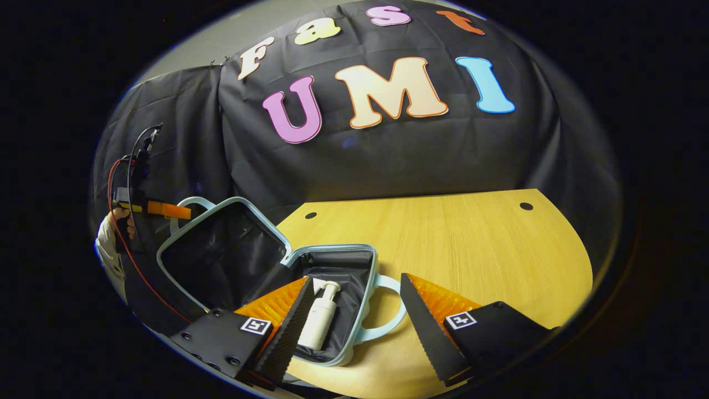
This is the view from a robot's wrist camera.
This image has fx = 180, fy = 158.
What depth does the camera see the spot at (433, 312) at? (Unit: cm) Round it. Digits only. 8
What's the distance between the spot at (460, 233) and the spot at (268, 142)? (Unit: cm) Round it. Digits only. 91
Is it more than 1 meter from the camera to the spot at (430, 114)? No.
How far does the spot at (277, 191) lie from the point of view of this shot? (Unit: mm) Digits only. 894
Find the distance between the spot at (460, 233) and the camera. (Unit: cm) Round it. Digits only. 44
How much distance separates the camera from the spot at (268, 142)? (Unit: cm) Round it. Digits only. 75
